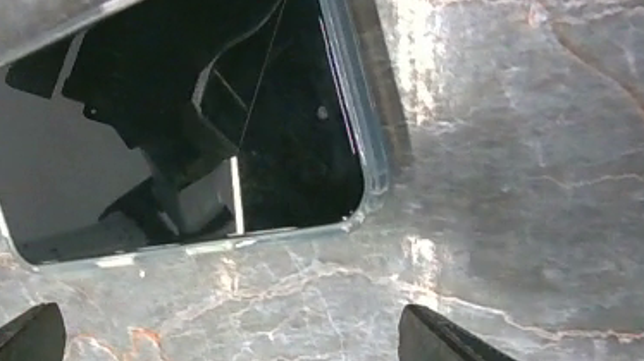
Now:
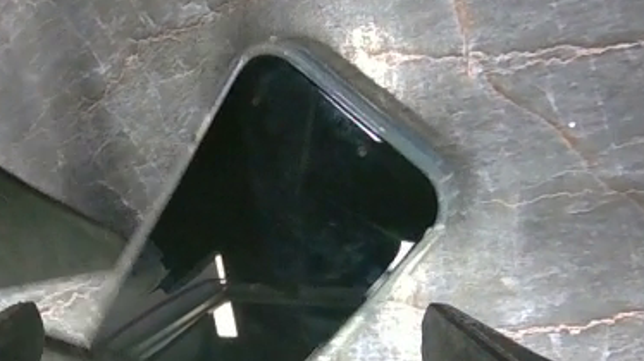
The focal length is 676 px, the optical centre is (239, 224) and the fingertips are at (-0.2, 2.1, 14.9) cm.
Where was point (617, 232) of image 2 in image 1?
out of view
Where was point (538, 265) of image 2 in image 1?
[589, 258]
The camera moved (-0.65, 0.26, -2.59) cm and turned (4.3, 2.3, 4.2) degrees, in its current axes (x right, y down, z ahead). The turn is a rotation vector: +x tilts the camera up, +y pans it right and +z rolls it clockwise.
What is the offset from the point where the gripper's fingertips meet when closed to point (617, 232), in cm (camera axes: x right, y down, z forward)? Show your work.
In image 1: out of view, so can't triangulate
Depth by eye ~ 16.3 cm
Right of the camera = (x - centre x) * depth / focal length = (617 - 239) * 16.3 / 676 = 9.1 cm
Down from the camera = (y - centre y) * depth / focal length = (232 - 224) * 16.3 / 676 = 0.2 cm
Offset = (right, down, depth) - fingertips = (9.1, 0.2, 16.3) - (-0.2, 2.1, 14.9) = (9.3, -1.9, 1.4) cm
Would the fingertips close on that exact spot? no
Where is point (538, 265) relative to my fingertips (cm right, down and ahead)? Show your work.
In image 1: (589, 258)
Lens distortion: small
Corrected for the turn = (589, 258) rotated by (-4.3, -2.3, -4.2) degrees = (560, 283)
Shift in x = 560 - 538 = 22 px
Pixels from centre = 560 - 239 = 321 px
Depth = (focal length * move right - pixels from centre * move ahead) / shift = (676 * (-0.65) - 321 * (-2.59)) / 22 = (-439.4 - (-831.39)) / 22 = 391.99 / 22 = 17.8 cm
Right of the camera = (x - centre x) * depth / focal length = (538 - 239) * 17.8 / 676 = 7.9 cm
Down from the camera = (y - centre y) * depth / focal length = (265 - 224) * 17.8 / 676 = 1.1 cm
Offset = (right, down, depth) - fingertips = (7.9, 1.1, 17.8) - (-0.2, 2.1, 14.9) = (8.1, -1.0, 2.9) cm
Would the fingertips close on that exact spot? no
